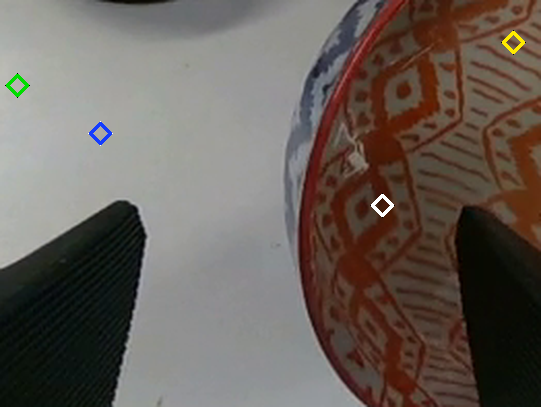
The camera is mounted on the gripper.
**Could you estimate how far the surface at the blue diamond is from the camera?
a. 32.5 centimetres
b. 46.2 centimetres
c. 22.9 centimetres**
a

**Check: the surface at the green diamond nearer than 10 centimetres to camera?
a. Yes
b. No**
b

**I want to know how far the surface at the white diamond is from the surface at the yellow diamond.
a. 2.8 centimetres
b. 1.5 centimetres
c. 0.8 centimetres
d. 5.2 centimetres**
d

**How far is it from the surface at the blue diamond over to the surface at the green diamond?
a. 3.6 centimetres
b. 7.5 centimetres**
a

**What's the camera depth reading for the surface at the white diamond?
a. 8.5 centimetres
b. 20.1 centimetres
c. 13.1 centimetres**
b

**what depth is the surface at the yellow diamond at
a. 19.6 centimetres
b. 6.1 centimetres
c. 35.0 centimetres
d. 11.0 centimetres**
a

